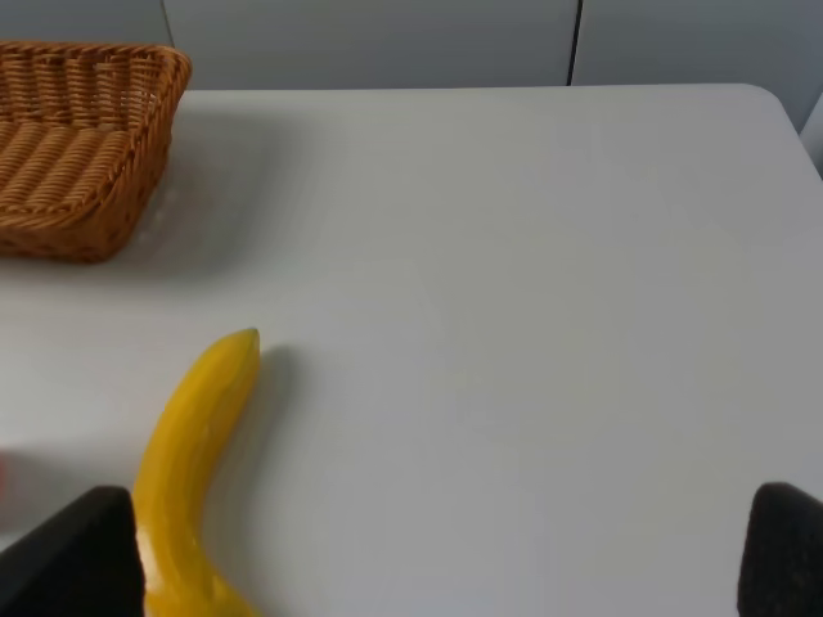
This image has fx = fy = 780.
Give the up/down error between the gripper's forward axis and the banana at pixel (184, 585), measured in the wrist camera view. Spell it out. down seven inches
How far from the camera would you say the banana at pixel (184, 585) is? Spell it out. fourteen inches
Find the left/right offset of the banana at pixel (184, 585) relative to the tips of the gripper. Spell it out. left four inches
